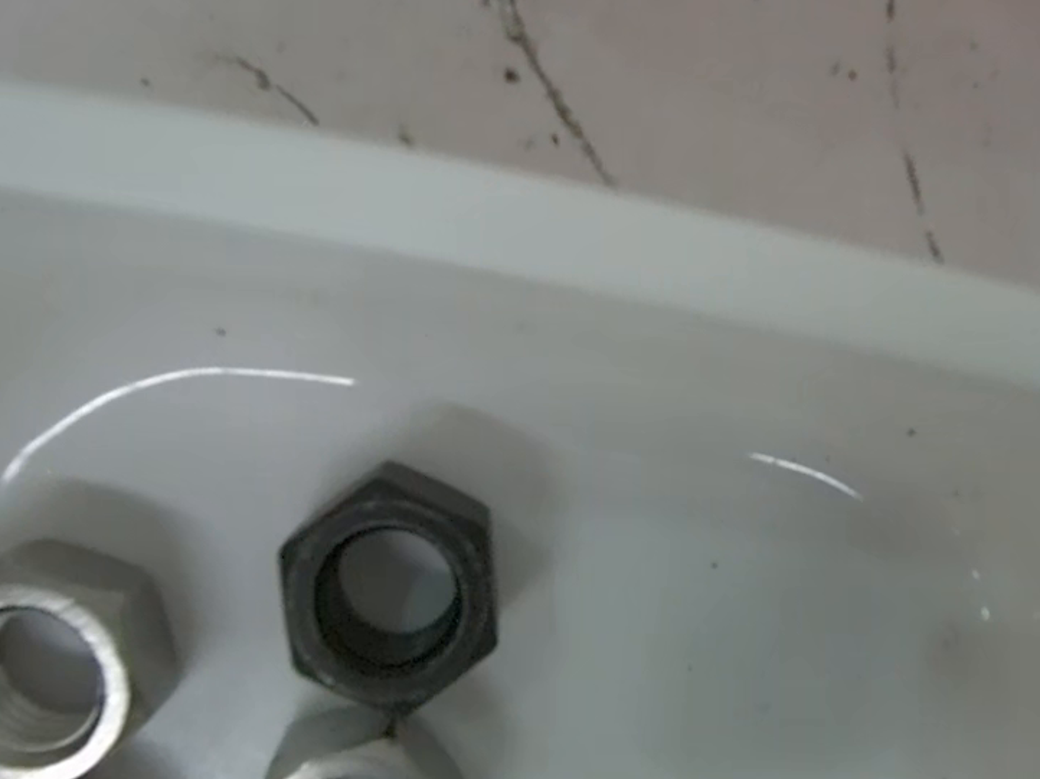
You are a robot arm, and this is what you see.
Q: If this photo were flipped horizontally, which side of the black nut near [386, 667] would the silver nut near [41, 660] appear on, right or left?
A: right
Q: To make the silver nut near [41, 660]'s bounding box enclose the black nut near [386, 667] as well, do you extend it on the right or left side?
A: right
